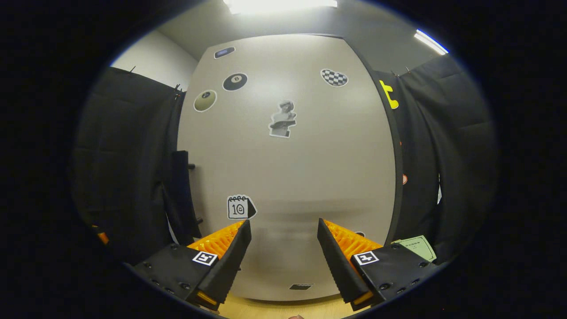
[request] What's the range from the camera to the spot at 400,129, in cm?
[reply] 63.1 cm
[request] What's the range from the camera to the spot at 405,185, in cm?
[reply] 59.7 cm
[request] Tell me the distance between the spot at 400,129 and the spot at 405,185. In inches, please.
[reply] 15.0 in
